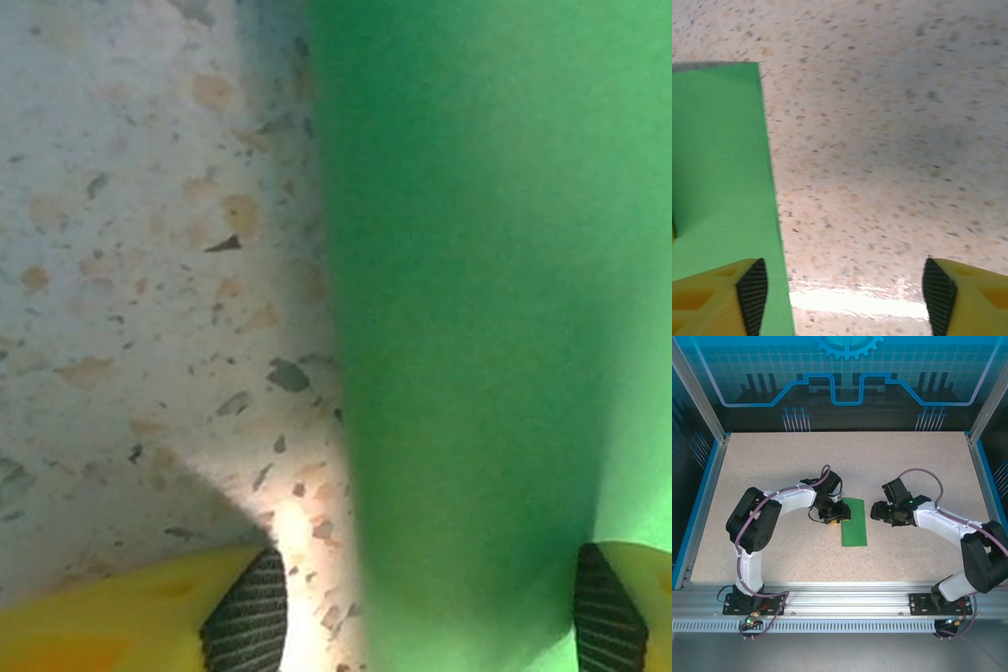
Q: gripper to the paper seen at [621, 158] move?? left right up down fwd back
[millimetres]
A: Right: 21 mm, up: 46 mm, forward: 15 mm.
